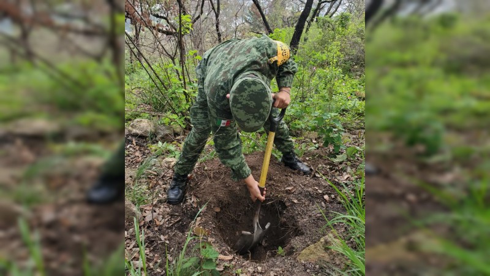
Side to side, the width of the camouflage uniform is about 0.56 meters.
The z-distance from the camera to the camouflage uniform is 1.76 meters.
